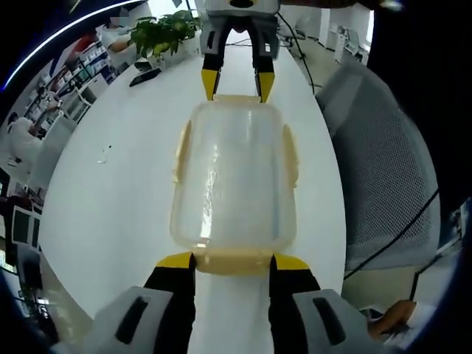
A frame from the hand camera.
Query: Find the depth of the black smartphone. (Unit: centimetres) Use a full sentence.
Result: The z-distance from the camera to the black smartphone is 53 cm.
